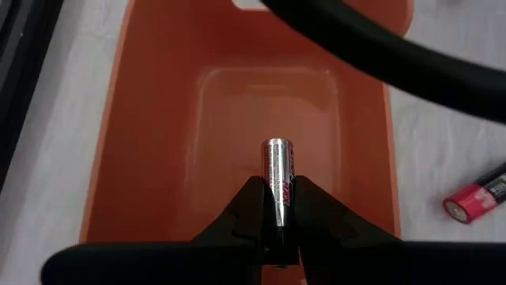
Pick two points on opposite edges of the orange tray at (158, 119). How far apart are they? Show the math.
Physical span: about 10.2 cm
Edges: (104, 121), (390, 117)
Span in pixels = sqrt((390 - 104)^2 + (121 - 117)^2) = 286 px
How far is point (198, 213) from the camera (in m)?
0.13
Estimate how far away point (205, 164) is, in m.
0.13
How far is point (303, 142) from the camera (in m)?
0.13
